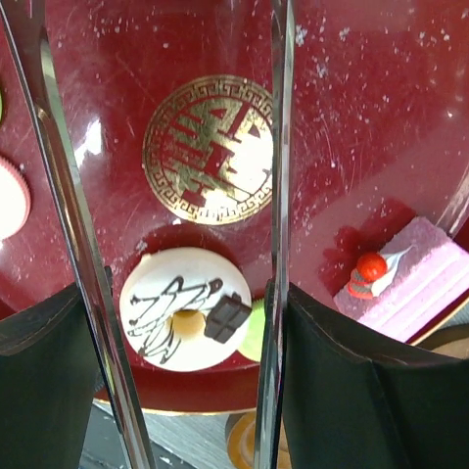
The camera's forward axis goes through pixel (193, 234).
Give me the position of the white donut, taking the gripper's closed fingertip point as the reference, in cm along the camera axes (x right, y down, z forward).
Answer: (-0.5, 0.3, 2.6)
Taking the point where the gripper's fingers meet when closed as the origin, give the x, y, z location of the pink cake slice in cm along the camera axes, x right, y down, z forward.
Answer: (12.1, -0.1, 3.4)
